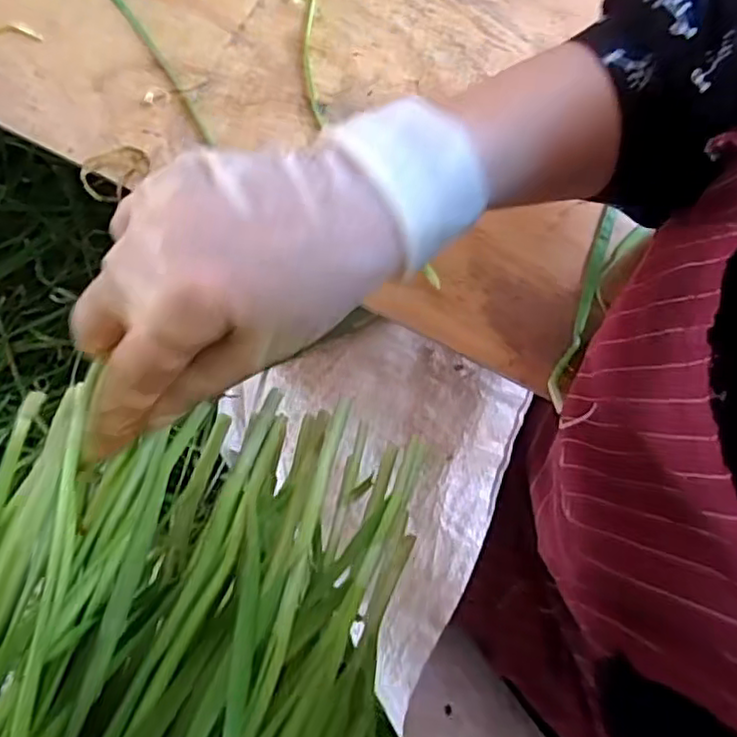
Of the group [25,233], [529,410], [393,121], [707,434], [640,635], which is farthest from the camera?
[25,233]

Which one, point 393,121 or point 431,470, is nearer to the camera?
point 393,121

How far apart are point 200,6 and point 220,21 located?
19mm

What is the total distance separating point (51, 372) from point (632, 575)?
729mm

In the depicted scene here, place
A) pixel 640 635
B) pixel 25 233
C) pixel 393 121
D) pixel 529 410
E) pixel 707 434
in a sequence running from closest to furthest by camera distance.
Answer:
pixel 707 434 < pixel 393 121 < pixel 640 635 < pixel 529 410 < pixel 25 233

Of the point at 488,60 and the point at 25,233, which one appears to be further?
the point at 25,233

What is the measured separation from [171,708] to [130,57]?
37.5cm

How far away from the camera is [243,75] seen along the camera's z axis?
407 millimetres

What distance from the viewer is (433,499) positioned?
416mm

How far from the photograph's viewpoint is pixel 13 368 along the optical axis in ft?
2.577

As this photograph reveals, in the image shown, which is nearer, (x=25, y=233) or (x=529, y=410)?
(x=529, y=410)

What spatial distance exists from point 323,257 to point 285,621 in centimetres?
10.7

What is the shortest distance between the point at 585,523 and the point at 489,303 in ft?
0.517

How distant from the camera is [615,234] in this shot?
394 millimetres

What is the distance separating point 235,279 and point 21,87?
0.324m

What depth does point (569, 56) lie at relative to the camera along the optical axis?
10.05 inches

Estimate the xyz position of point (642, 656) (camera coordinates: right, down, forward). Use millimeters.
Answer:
(96, 97, 237)

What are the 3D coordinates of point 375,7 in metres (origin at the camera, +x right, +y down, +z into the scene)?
(0.005, -0.252, 0.414)

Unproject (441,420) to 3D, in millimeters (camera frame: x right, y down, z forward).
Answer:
(49, 31, 429)

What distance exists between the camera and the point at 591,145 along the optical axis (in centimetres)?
25.8

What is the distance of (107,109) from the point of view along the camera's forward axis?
1.332 ft

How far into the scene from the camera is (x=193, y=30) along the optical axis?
0.410m

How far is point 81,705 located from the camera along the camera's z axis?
19.3 cm
